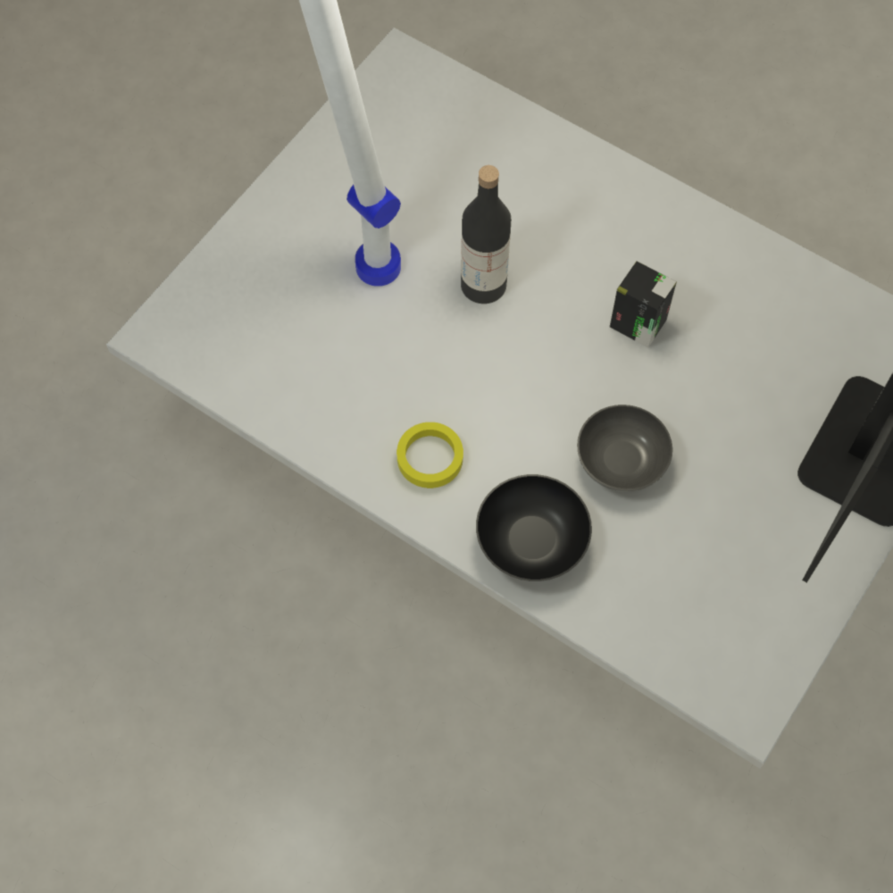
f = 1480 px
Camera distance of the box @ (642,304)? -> 7.5 feet
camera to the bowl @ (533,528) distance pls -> 7.3 feet
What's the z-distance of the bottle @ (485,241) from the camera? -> 7.4 feet
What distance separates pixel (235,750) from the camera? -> 9.0 feet
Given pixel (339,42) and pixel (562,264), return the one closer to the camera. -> pixel (339,42)
